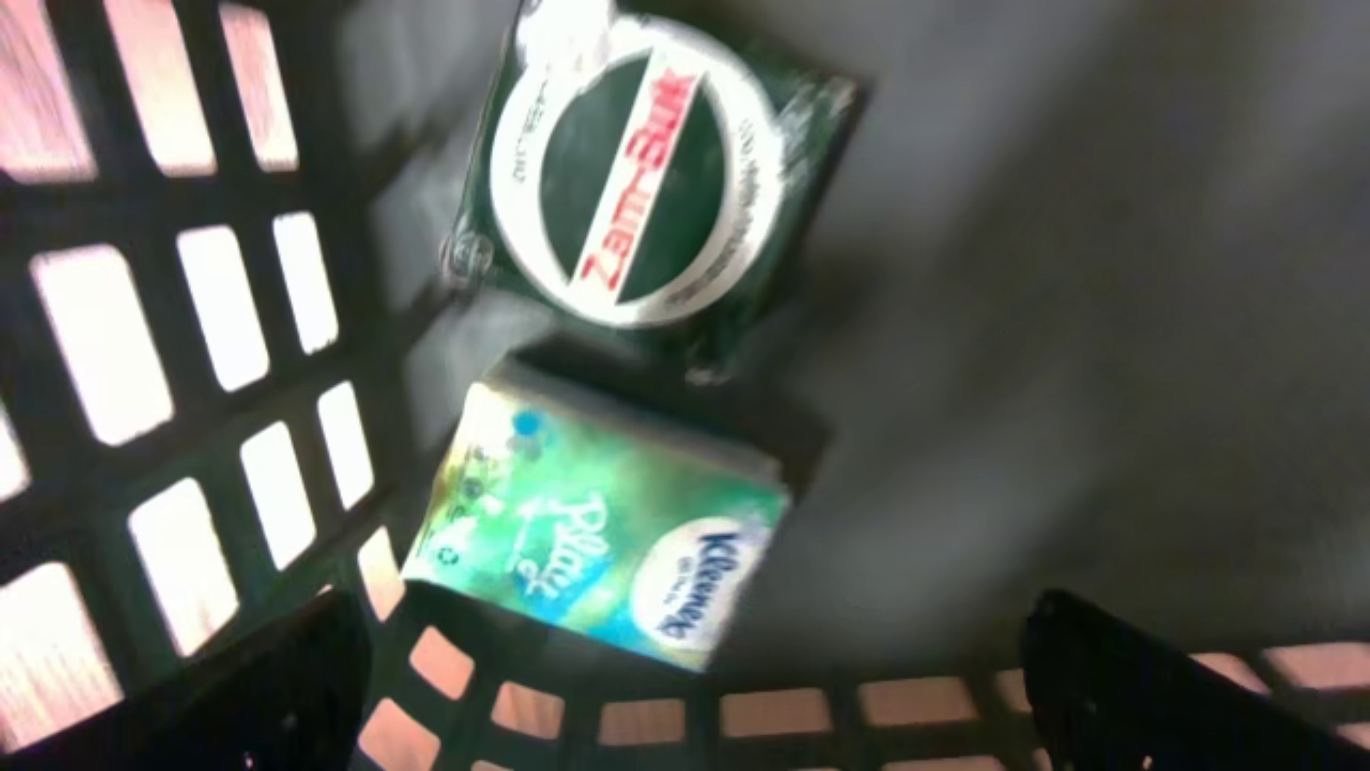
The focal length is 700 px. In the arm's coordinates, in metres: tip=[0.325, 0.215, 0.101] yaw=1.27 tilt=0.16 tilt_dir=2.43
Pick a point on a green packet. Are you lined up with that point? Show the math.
Green packet: at (658, 138)
Going straight down, the gripper lands at: (668, 457)
Gap right in the image ≈ -0.002 m
Gap up in the image ≈ 0.065 m
Image right, in the arm's axes = (cos(yaw), sin(yaw)) = (cos(1.27), sin(1.27)) = (0.296, 0.955)
Image up, in the arm's axes = (-sin(yaw), cos(yaw)) = (-0.955, 0.296)
Move = gap right * image right + gap up * image up = -0.002 * (0.296, 0.955) + 0.065 * (-0.955, 0.296) = (-0.063, 0.017) m
New position = tip + move = (0.325, 0.215) + (-0.063, 0.017) = (0.262, 0.232) m
Distance to move = sqrt((-0.063)^2 + 0.017^2) = 0.065 m
Lined up (within 0.02 m)? 0.065 >= 0.02, so no
